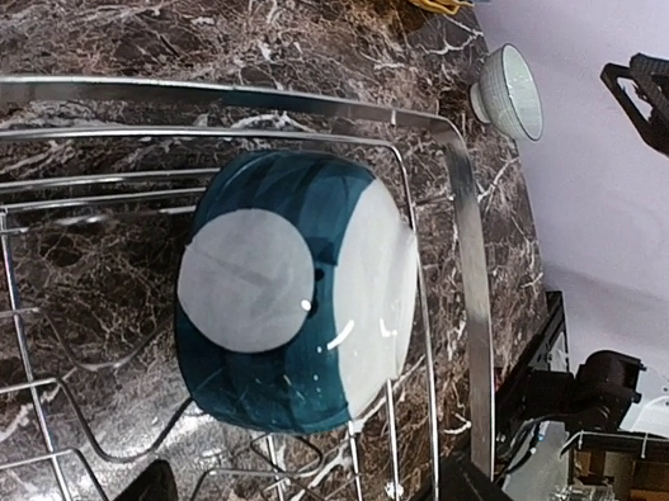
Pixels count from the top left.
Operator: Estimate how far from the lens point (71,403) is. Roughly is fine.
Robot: Approximately 0.17 m.
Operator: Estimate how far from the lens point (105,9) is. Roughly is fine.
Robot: Approximately 0.19 m.
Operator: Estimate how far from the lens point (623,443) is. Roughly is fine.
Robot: Approximately 0.61 m.
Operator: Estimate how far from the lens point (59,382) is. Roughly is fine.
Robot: Approximately 0.15 m.
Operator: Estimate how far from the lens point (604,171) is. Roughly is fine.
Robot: Approximately 0.54 m.
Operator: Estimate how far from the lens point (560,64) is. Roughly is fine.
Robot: Approximately 0.52 m.
